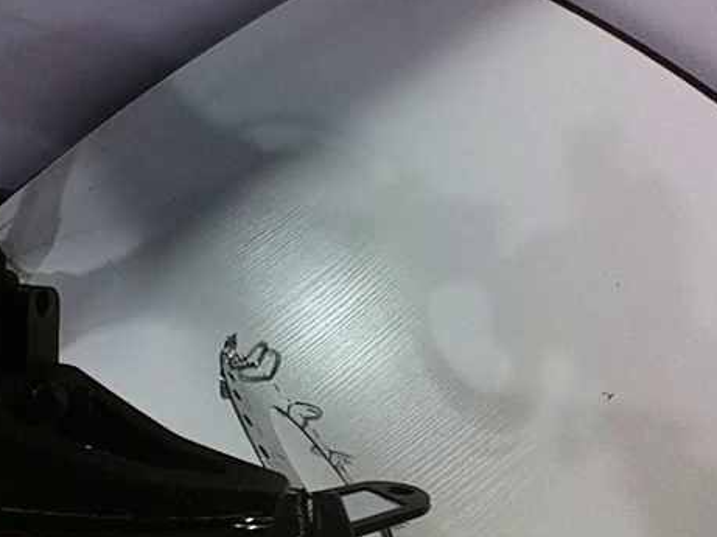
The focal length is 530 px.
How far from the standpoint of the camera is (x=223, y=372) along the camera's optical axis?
1.363 ft

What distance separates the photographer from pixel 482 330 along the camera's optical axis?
398 millimetres

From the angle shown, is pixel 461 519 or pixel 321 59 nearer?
pixel 461 519

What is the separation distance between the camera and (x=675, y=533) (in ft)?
1.00

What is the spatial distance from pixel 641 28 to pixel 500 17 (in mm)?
170

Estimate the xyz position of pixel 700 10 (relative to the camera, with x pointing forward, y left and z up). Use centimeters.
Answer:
(43.1, -36.1, 25.8)

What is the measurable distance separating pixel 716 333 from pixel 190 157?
1.708ft

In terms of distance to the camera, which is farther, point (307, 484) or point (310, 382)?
point (310, 382)

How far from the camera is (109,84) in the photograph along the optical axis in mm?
618

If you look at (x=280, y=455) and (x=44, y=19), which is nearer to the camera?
(x=280, y=455)

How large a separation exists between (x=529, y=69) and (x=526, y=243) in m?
0.21

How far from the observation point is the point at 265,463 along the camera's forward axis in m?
0.38

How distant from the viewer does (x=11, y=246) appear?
0.52 m

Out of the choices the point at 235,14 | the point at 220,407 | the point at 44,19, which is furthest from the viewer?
the point at 235,14

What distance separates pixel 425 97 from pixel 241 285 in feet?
0.85

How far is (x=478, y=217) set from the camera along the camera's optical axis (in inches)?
17.46

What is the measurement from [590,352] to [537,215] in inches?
4.92

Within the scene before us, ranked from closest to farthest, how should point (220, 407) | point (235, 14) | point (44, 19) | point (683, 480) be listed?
point (683, 480) < point (220, 407) < point (44, 19) < point (235, 14)

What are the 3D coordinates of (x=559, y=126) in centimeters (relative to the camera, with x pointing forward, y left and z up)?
(47.5, -19.4, 13.3)

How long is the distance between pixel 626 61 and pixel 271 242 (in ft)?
1.38

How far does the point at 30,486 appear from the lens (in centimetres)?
8.3

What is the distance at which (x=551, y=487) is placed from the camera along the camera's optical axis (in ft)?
1.11

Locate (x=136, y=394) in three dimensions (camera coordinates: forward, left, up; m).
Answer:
(0.417, 0.187, -0.109)
